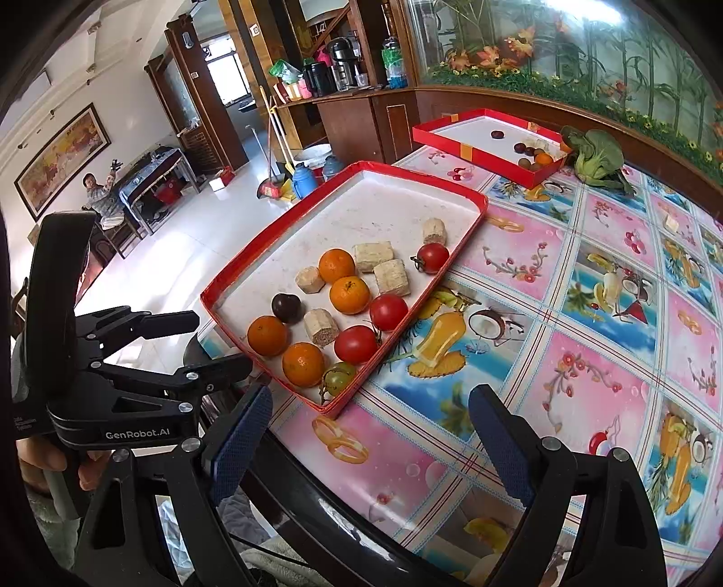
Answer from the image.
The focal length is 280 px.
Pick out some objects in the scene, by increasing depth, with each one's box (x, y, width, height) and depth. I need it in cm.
- green tomato: [321, 362, 36, 36], 19.6 cm
- red tomato: [334, 325, 46, 40], 21.1 cm
- beige cut food piece: [303, 308, 36, 39], 22.4 cm
- red tomato: [369, 294, 39, 38], 22.5 cm
- beige cut food piece: [374, 259, 36, 37], 23.7 cm
- red tomato: [411, 243, 38, 31], 25.2 cm
- beige cut food piece: [353, 241, 41, 32], 26.2 cm
- beige cut food piece: [295, 266, 30, 28], 26.3 cm
- beige cut food piece: [423, 218, 24, 27], 27.3 cm
- red cardboard tray: [201, 161, 287, 257], 35.3 cm
- red cardboard tray: [413, 109, 153, 80], 44.0 cm
- black coffee machine: [303, 62, 33, 36], 117.5 cm
- blue plastic bottle: [292, 163, 27, 37], 156.6 cm
- white bucket: [293, 143, 39, 27], 168.0 cm

